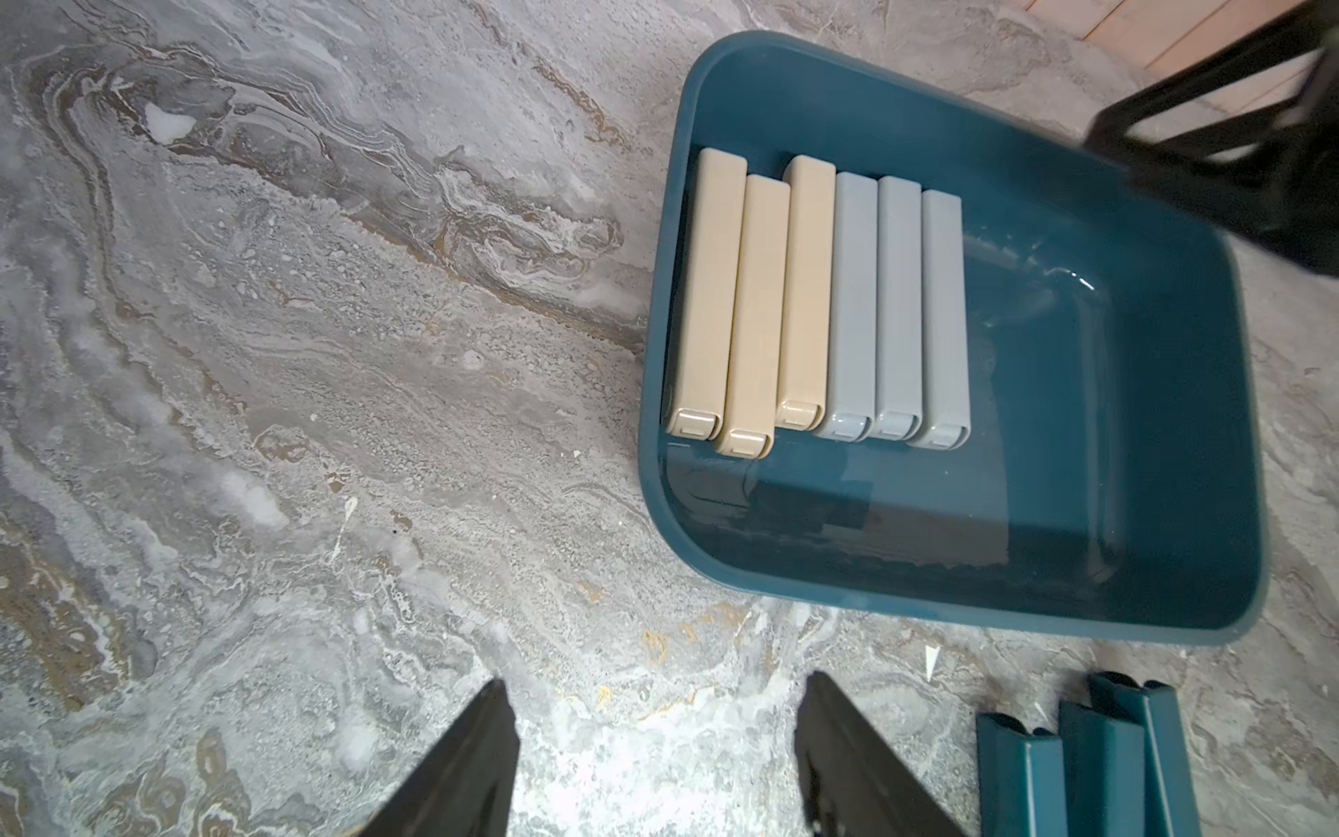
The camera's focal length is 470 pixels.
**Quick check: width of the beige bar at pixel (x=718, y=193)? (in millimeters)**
It measures about 26 mm.

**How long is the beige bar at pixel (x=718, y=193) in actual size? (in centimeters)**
Probably 14.2 cm.

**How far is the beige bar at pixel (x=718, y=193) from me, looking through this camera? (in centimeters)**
It's roughly 24.4 cm from the lens.

